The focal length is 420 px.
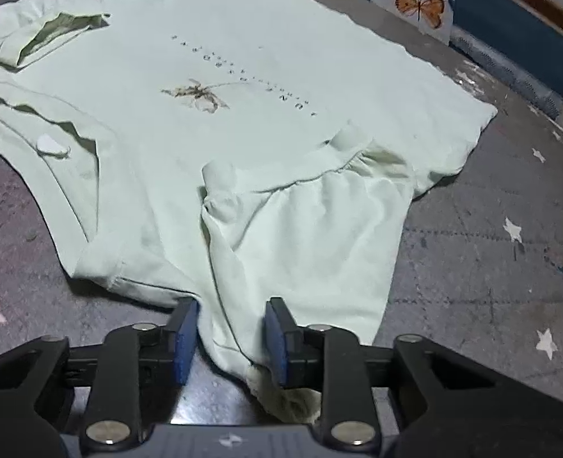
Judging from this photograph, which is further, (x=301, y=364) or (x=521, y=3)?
(x=521, y=3)

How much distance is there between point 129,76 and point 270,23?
19.8cm

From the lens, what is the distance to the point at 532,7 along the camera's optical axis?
1.639 m

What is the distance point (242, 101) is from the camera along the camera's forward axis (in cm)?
28.4

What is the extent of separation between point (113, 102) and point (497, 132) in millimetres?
383

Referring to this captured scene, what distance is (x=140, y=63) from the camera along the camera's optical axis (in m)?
0.285

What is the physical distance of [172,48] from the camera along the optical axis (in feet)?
1.031

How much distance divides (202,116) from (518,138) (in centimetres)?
37.0

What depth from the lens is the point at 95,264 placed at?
6.21 inches

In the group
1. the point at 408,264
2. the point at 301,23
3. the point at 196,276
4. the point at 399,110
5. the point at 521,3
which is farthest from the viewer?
the point at 521,3

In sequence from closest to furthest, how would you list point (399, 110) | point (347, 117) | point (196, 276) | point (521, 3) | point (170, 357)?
point (170, 357)
point (196, 276)
point (347, 117)
point (399, 110)
point (521, 3)

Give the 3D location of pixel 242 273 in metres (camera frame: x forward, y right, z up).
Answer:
(0.176, -0.016, -0.019)

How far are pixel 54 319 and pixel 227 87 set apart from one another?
0.208 meters

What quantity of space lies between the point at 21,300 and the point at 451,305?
0.722ft

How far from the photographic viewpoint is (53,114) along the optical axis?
0.214 m

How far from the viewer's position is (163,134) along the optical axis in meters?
0.236

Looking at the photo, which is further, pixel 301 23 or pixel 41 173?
pixel 301 23

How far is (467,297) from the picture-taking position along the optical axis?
231 millimetres

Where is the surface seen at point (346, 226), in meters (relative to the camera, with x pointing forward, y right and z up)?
(0.209, 0.033, 0.001)

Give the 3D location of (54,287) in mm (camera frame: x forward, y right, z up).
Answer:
(160, -97, -27)

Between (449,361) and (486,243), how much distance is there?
224 millimetres

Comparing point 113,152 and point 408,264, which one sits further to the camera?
point 408,264

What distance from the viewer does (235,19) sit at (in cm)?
38.9
